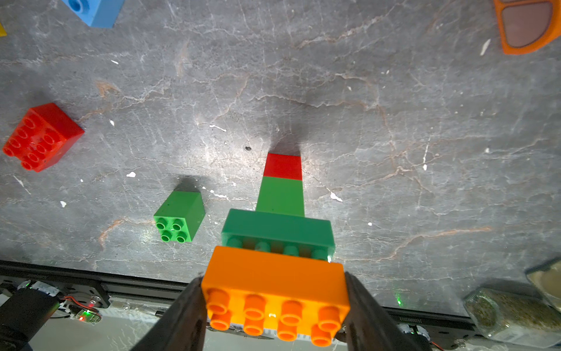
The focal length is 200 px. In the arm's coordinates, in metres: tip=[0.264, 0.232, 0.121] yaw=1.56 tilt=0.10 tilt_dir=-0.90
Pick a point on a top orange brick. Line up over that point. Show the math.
Top orange brick: at (275, 273)
Going straight down, the gripper lands at: (276, 287)
Error right in the picture ≈ 0.000 m
Error up in the picture ≈ 0.011 m
Picture right, in the arm's axes = (cos(yaw), sin(yaw)) = (cos(1.56), sin(1.56)) = (0.011, 1.000)
Picture up, in the arm's axes = (-sin(yaw), cos(yaw)) = (-1.000, 0.011)
Move = error right × picture right + error up × picture up = 0.000 × (0.011, 1.000) + 0.011 × (-1.000, 0.011) = (-0.011, 0.000) m
Target = tip + move = (0.264, 0.232) + (-0.011, 0.000) = (0.253, 0.232) m
Length of the move = √((-0.011)² + 0.000²) = 0.011 m
Lined up already (within 0.02 m)? 0.011 < 0.02, so yes
